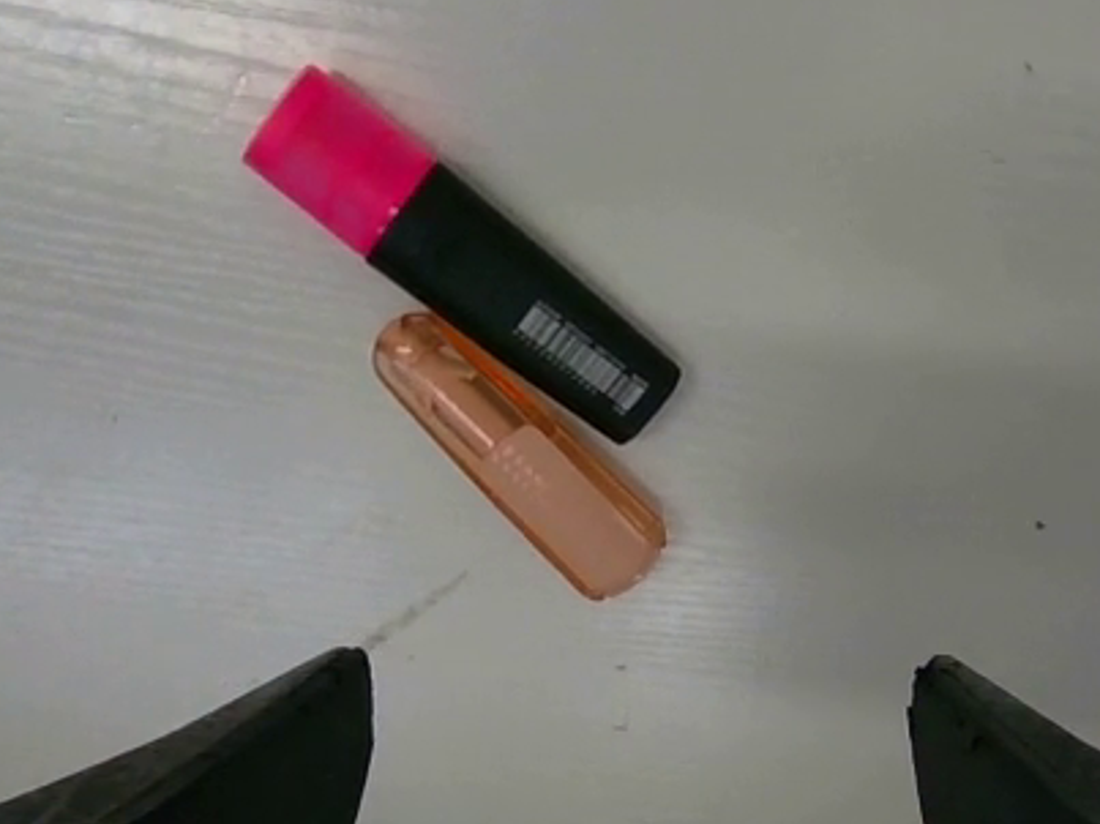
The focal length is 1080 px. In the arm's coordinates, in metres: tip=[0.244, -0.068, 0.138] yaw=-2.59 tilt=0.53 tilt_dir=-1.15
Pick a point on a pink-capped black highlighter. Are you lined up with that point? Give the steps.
Pink-capped black highlighter: pixel (361, 175)
Going straight down, the gripper lands at: (622, 444)
Offset right in the image ≈ -0.054 m
Offset up in the image ≈ 0.064 m
Image right, in the arm's axes = (cos(yaw), sin(yaw)) = (cos(-2.59), sin(-2.59)) = (-0.852, -0.524)
Image up, in the arm's axes = (-sin(yaw), cos(yaw)) = (0.524, -0.852)
Move = offset right * image right + offset up * image up = -0.054 * (-0.852, -0.524) + 0.064 * (0.524, -0.852) = (0.080, -0.026) m
Target = tip + move = (0.244, -0.068) + (0.080, -0.026) = (0.324, -0.094) m
Distance to move = sqrt(0.080^2 + (-0.026)^2) = 0.084 m
Lined up (within 0.02 m)? 0.084 >= 0.02, so no
